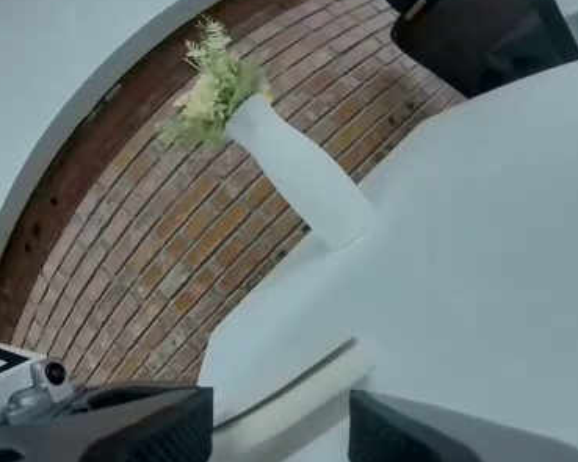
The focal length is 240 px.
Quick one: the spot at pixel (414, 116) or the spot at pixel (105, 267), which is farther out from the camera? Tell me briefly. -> Farther: the spot at pixel (414, 116)
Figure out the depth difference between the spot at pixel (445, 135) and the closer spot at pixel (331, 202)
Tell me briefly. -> by 6.9 centimetres
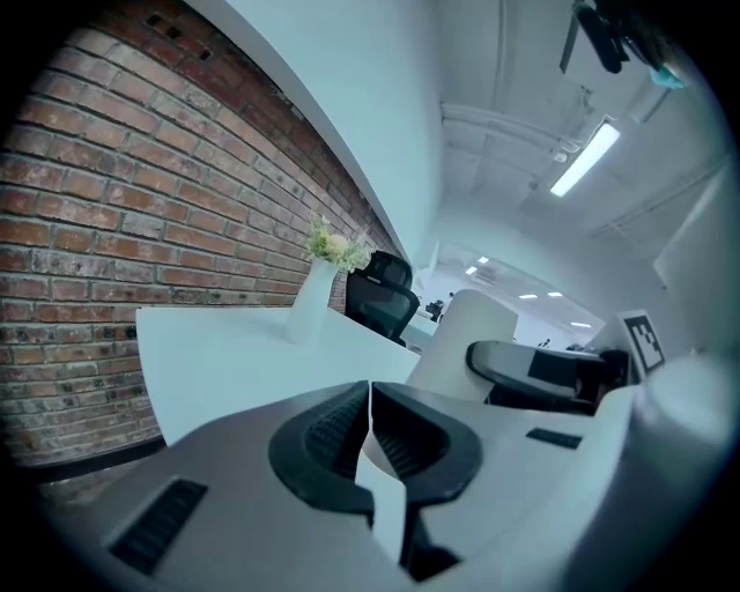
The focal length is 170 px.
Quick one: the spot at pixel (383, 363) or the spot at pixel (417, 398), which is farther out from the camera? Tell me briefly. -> Farther: the spot at pixel (383, 363)
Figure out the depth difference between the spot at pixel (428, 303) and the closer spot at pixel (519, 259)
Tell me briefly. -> by 272.1 centimetres
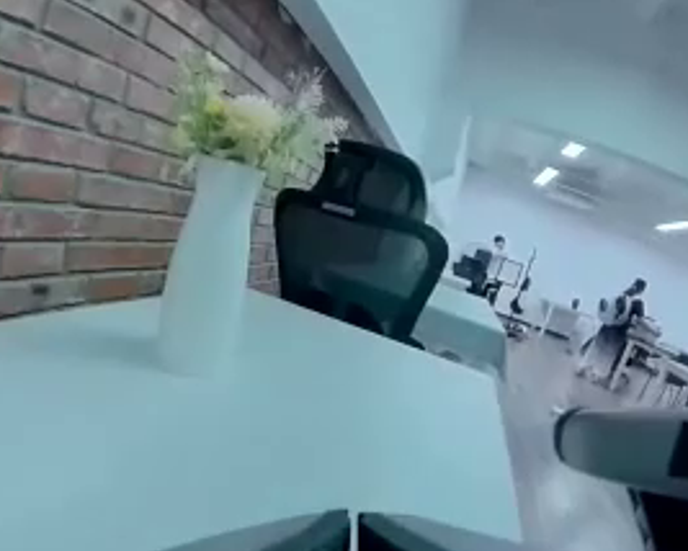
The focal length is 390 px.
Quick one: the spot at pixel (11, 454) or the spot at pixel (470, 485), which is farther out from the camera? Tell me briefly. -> Farther: the spot at pixel (470, 485)
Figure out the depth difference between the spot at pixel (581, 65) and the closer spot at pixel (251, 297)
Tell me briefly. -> by 174.8 centimetres
